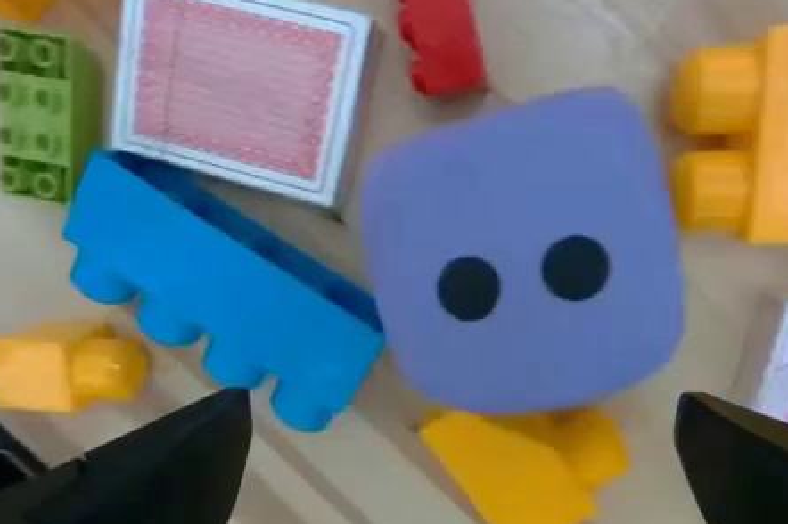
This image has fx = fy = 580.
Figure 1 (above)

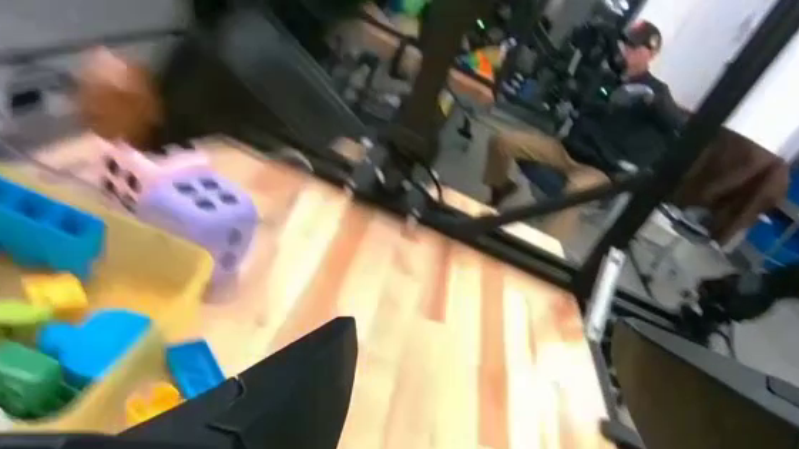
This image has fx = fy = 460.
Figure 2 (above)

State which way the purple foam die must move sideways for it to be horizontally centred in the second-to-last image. left
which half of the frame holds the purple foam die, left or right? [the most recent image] left
